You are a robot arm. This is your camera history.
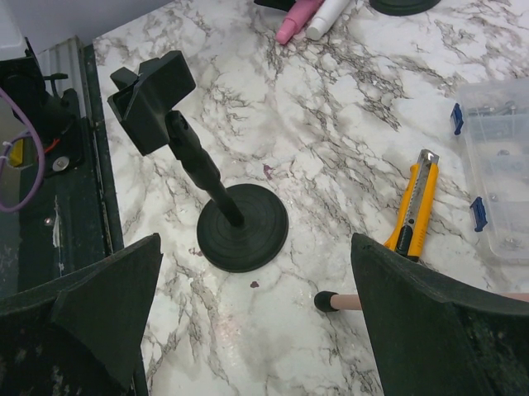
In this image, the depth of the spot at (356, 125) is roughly 16.6 in.
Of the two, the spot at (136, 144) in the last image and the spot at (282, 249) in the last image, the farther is the spot at (282, 249) in the last image.
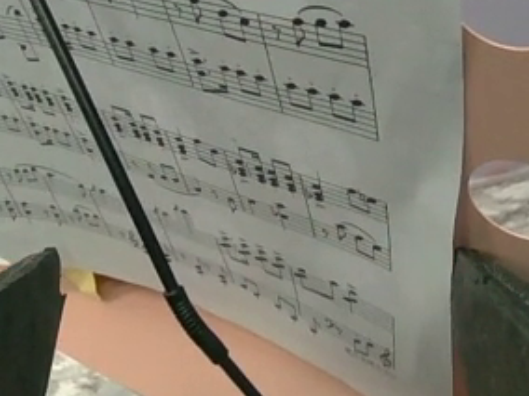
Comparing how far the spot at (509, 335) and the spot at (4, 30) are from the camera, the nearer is the spot at (509, 335).
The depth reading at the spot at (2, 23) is 6.9 in.
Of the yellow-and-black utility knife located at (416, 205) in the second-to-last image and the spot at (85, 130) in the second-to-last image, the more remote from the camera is the spot at (85, 130) in the second-to-last image.
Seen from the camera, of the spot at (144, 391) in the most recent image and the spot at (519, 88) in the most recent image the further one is the spot at (144, 391) in the most recent image.
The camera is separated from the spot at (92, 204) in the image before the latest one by 18.2 in.
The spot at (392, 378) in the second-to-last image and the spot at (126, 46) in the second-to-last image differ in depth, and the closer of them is the spot at (392, 378) in the second-to-last image.
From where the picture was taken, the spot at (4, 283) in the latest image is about 4.9 in away.
